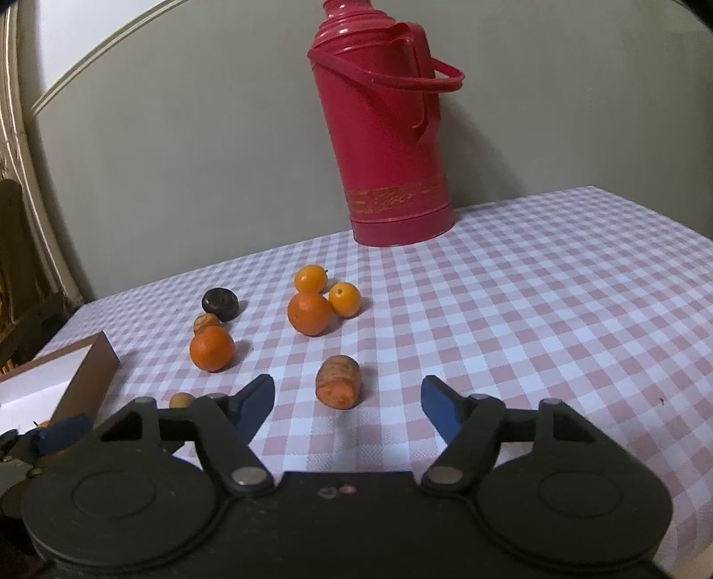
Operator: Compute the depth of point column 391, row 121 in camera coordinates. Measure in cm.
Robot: 34.6
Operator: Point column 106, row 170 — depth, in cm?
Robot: 51.0
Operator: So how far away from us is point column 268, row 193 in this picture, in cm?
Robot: 53.3
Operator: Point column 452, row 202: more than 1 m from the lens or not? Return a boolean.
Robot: False
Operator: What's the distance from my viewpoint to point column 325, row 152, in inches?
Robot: 19.6
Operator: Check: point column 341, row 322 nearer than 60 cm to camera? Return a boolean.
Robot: True
